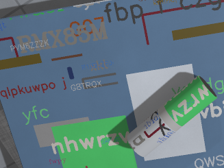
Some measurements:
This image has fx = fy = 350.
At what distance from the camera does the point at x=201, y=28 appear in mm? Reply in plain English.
Looks like 239 mm.

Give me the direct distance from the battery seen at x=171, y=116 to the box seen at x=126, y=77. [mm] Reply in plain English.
About 46 mm, straight-line.

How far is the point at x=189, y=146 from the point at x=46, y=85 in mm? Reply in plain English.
Approximately 118 mm.

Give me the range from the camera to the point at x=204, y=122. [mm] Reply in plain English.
I'd estimate 256 mm.

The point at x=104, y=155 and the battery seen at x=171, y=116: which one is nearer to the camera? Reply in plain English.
The battery seen at x=171, y=116, by the look of it.

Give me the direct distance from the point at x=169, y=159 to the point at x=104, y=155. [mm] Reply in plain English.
I get 52 mm.

